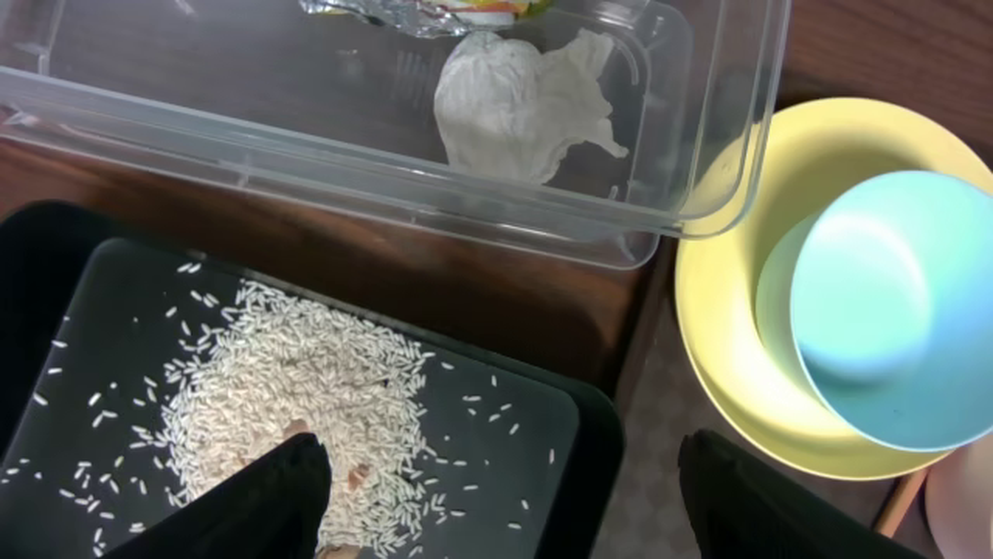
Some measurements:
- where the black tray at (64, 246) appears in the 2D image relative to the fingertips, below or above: above
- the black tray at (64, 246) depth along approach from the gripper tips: 13.8 centimetres
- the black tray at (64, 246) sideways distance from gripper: 19.7 centimetres left
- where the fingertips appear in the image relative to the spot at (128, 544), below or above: above
